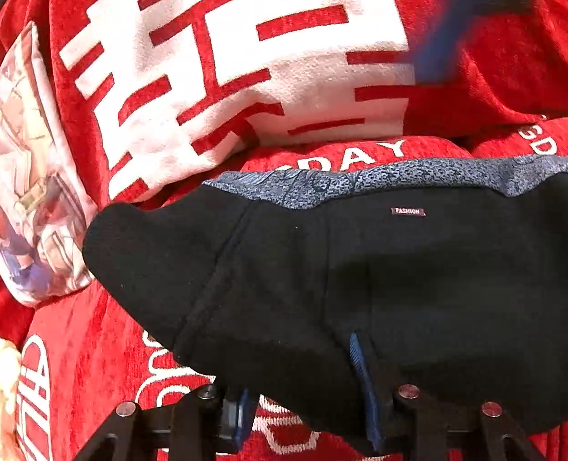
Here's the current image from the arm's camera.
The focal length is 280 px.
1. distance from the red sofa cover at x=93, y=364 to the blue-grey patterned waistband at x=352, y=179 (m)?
Around 0.274 meters.
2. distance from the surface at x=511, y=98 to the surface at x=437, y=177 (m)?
Around 0.187 meters.
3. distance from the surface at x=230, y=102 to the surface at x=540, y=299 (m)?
Around 0.277 meters.
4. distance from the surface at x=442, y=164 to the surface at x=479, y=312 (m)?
Around 0.102 meters.
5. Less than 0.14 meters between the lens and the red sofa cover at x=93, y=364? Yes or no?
no
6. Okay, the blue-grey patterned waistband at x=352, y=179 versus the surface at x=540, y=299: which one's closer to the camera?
The surface at x=540, y=299 is the nearer one.
